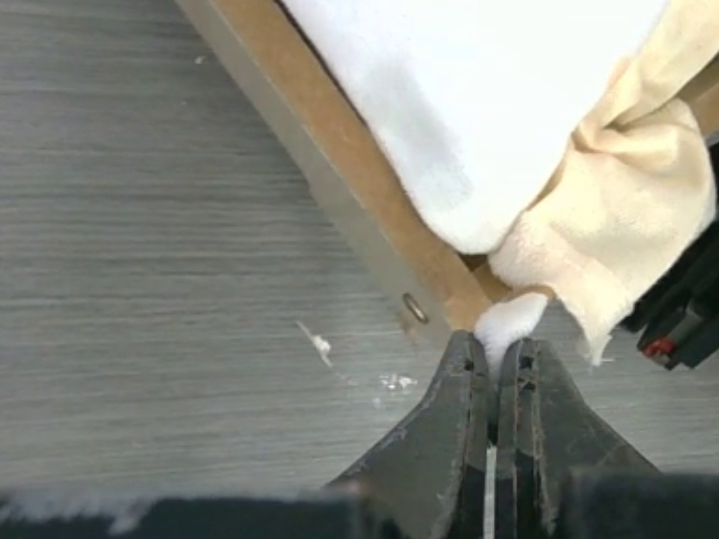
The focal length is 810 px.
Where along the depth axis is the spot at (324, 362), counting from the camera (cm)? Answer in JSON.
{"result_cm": 35.5}
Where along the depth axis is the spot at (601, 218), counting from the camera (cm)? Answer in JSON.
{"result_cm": 20.5}
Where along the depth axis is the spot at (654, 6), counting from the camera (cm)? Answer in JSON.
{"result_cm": 19.3}
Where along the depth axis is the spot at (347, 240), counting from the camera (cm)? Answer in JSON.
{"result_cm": 33.6}
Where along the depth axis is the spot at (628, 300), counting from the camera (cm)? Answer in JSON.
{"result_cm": 21.5}
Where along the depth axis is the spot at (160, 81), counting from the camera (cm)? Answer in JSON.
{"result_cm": 34.4}
